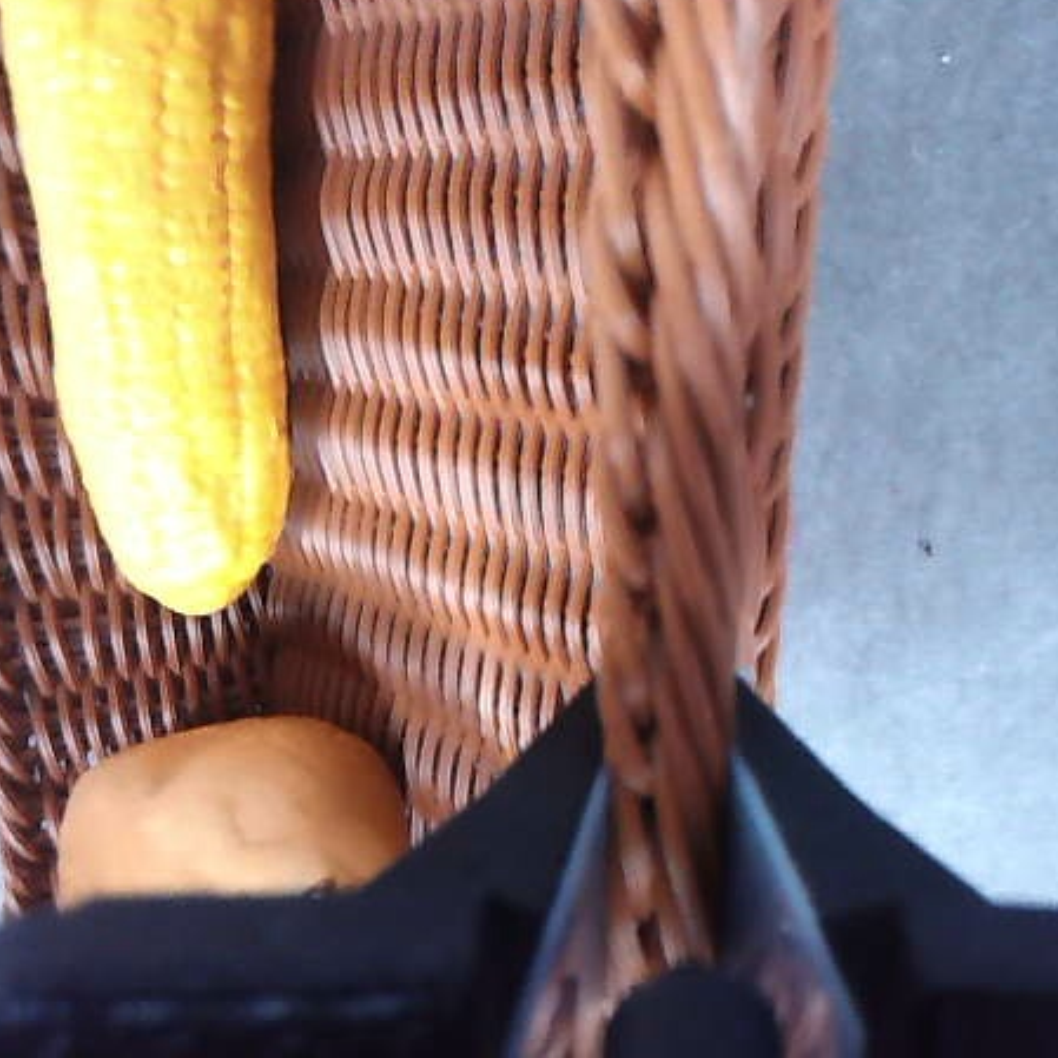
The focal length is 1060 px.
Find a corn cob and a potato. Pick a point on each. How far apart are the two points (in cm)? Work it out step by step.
Corn cob: at (149, 232), depth: about 18.3 cm
Potato: at (234, 809), depth: about 20.1 cm
Gap in the image plane: about 10.5 cm
Depth gap = 20.1 - 18.3 = 1.8 cm
Straight-line distance = sqrt(gap in the image plane^2 + depth gap^2) = sqrt(10.5^2 + 1.8^2) = 10.7 cm
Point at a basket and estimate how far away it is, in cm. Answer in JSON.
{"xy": [470, 349], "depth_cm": 18.0}
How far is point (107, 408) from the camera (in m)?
0.19
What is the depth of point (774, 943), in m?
0.08
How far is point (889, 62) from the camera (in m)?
0.24
